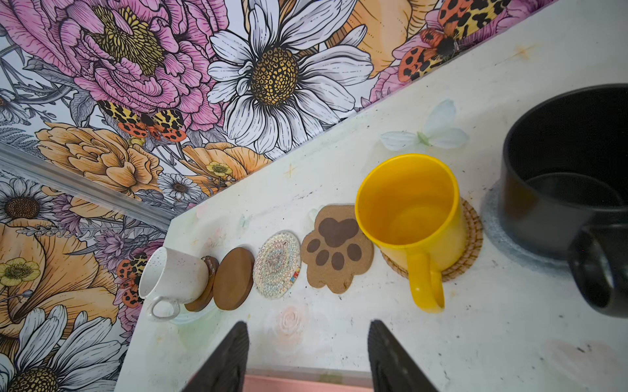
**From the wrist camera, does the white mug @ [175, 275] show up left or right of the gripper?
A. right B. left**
B

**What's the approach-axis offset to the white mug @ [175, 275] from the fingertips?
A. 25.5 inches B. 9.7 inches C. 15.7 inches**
B

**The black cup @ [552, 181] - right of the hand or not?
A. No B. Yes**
B

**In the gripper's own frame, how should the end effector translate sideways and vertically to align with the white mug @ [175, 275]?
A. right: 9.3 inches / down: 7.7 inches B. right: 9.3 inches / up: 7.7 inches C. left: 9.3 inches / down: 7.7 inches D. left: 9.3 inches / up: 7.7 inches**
C

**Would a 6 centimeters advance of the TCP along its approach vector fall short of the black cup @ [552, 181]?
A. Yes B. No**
A

